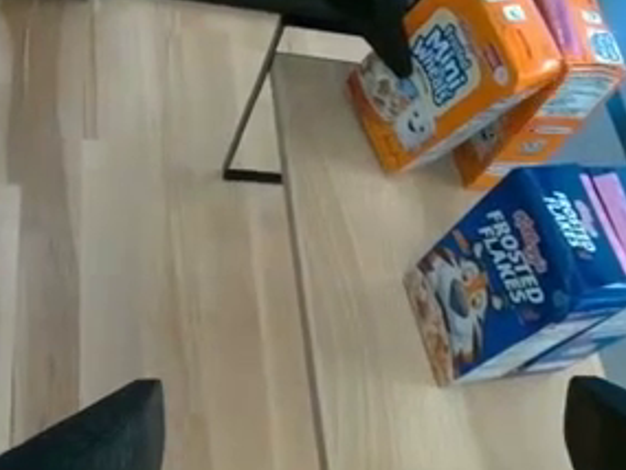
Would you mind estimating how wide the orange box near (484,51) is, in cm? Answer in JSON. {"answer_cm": 8.0}
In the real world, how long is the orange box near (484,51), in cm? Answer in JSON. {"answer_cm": 13.0}
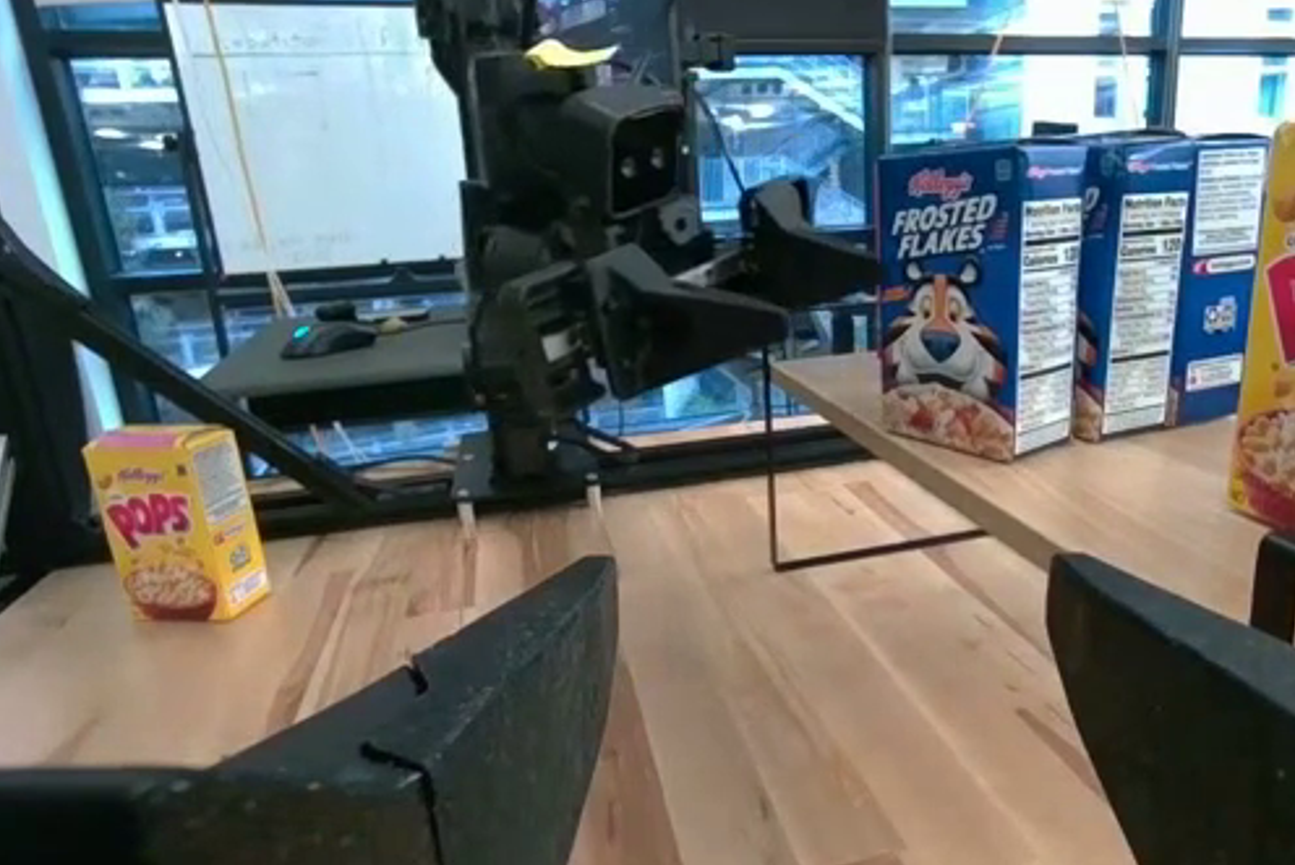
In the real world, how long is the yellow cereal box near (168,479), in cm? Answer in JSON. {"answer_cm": 13.1}
